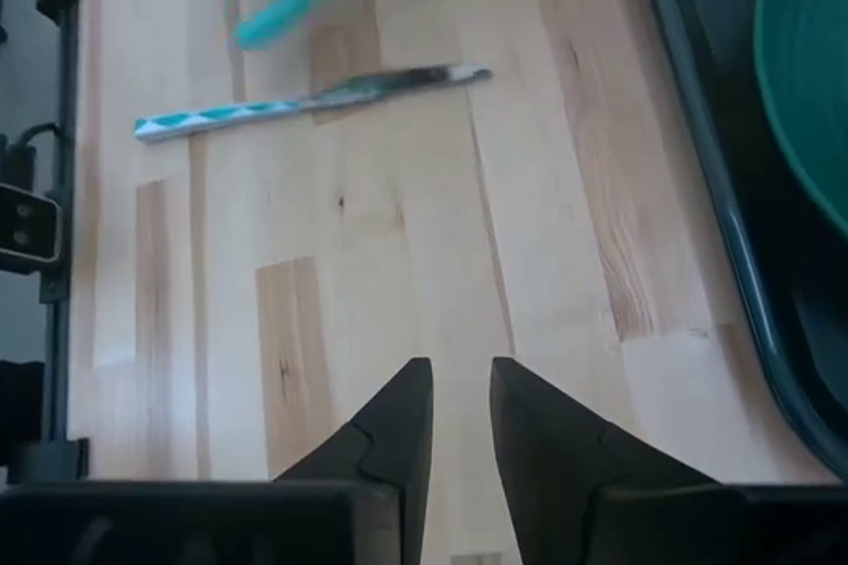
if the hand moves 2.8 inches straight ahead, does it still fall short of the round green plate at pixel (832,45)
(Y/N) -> Y
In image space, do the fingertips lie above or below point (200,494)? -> above
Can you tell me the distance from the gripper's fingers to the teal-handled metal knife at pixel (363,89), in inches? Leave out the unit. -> 8.7
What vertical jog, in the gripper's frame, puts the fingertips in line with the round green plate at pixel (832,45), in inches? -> up: 3.0
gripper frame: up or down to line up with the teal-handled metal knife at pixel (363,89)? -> up
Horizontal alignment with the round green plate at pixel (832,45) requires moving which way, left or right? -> right
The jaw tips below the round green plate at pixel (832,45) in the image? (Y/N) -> Y
